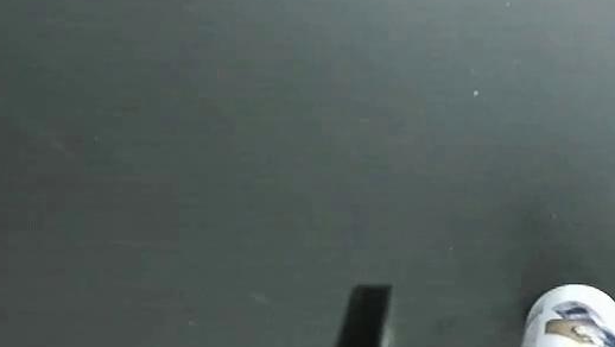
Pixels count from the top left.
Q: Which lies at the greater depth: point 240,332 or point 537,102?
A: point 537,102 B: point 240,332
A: B
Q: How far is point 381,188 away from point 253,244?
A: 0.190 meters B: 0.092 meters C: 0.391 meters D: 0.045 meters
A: B
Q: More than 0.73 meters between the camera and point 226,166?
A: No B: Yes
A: A
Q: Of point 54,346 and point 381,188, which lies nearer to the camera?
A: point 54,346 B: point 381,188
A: B
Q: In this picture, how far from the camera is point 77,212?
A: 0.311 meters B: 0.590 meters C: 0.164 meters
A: B
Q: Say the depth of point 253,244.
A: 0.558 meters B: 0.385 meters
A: A
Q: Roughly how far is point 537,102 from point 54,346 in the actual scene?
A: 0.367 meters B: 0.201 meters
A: A
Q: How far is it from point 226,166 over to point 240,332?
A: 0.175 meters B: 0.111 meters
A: B
